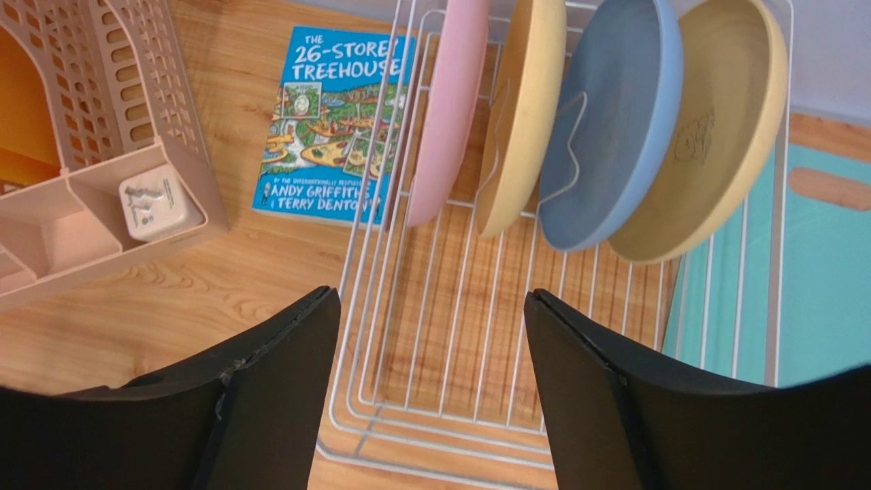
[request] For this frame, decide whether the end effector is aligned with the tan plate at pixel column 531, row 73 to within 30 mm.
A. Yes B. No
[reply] B
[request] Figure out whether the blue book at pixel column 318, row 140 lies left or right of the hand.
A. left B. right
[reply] A
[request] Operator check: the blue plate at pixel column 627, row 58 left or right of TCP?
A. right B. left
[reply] A
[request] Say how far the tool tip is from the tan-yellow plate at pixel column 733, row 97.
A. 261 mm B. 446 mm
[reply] A
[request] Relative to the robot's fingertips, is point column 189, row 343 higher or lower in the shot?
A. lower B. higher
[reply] A
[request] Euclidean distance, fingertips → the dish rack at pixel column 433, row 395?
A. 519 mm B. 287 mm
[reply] B
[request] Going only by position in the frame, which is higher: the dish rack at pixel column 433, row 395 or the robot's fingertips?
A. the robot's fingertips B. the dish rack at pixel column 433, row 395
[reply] A
